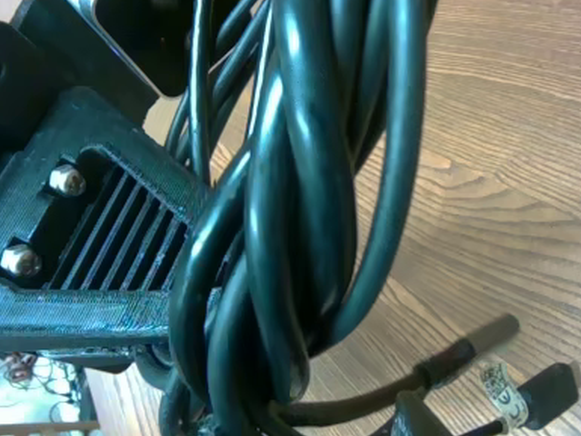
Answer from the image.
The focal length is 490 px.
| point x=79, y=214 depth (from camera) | 12.2 cm |
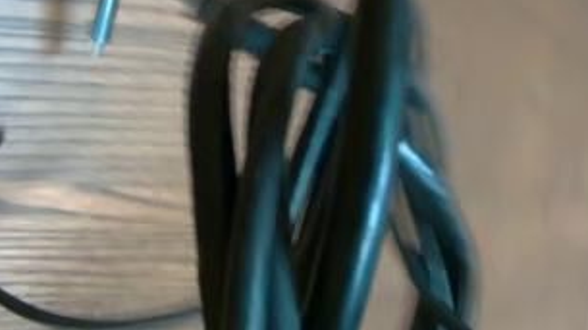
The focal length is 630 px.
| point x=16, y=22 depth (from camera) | 26.9 cm |
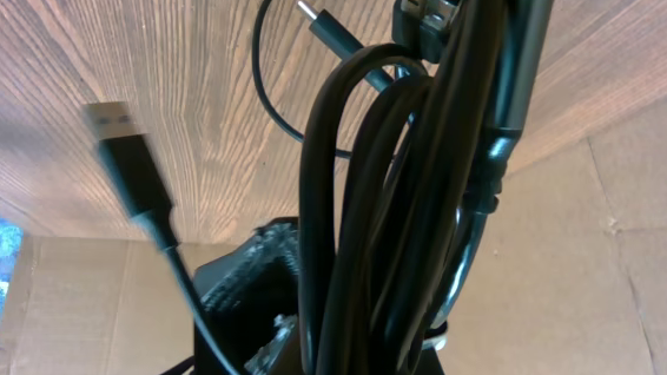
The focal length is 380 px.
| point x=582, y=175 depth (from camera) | 46.9 cm |
